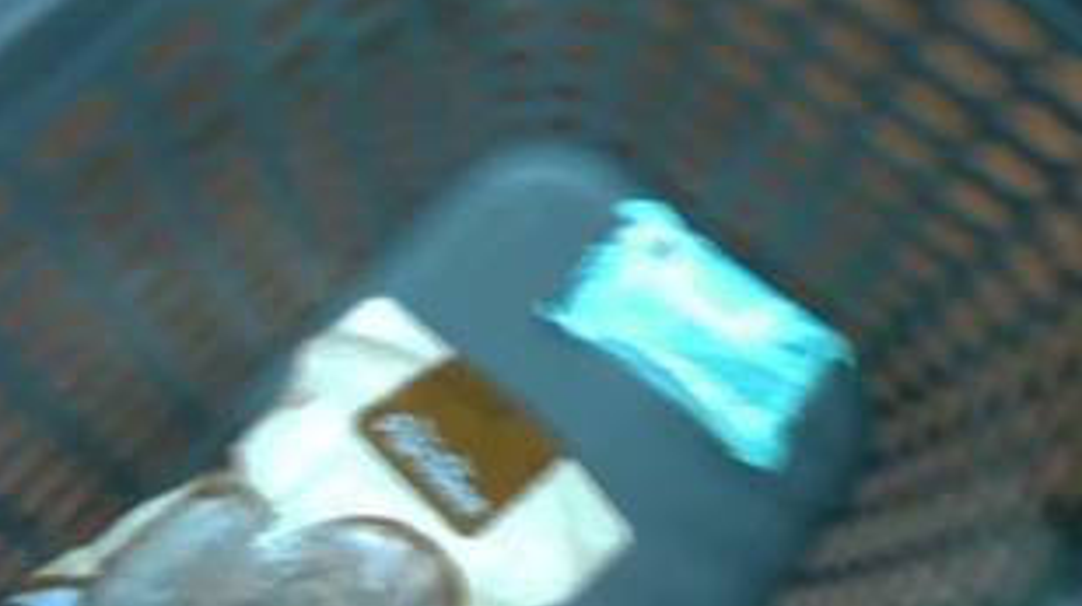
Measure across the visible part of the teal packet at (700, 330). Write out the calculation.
Actual span: about 11.9 cm
Endpoints: (591, 251), (804, 406)
Span in pixels = sqrt((804 - 591)^2 + (406 - 251)^2) = 263 px
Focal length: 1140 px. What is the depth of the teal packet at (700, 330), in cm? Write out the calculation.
Distance = focal length * actual span / span in pixels = 1140 * 11.9 / 263 = 51.6 cm
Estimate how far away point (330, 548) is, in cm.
45.0
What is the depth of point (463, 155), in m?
0.502
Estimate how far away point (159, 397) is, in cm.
41.7
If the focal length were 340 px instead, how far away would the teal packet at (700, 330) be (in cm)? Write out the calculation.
Distance = focal length * actual span / span in pixels = 340 * 11.9 / 263 = 15.4 cm
